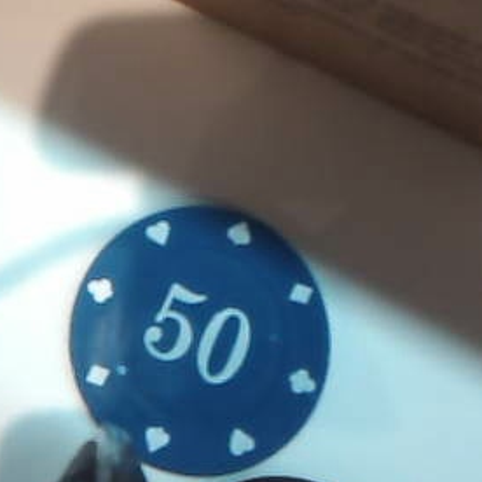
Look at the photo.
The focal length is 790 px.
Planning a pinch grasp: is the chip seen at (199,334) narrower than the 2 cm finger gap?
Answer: no
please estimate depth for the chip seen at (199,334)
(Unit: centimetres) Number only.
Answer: 11.9
